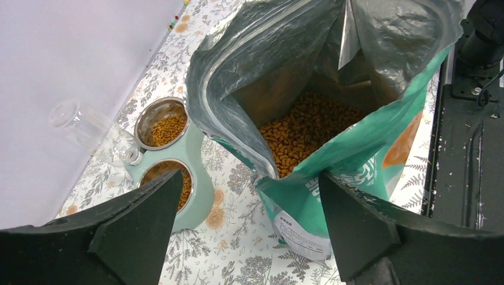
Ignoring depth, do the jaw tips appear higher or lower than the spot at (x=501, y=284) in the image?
The jaw tips are higher in the image.
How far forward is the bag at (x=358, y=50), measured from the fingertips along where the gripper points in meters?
The axial distance from the jaws to the bag is 0.111 meters.
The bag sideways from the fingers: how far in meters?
Measured left/right from the fingertips, the bag sits 0.088 meters to the right.
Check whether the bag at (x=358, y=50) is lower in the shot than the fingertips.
No.
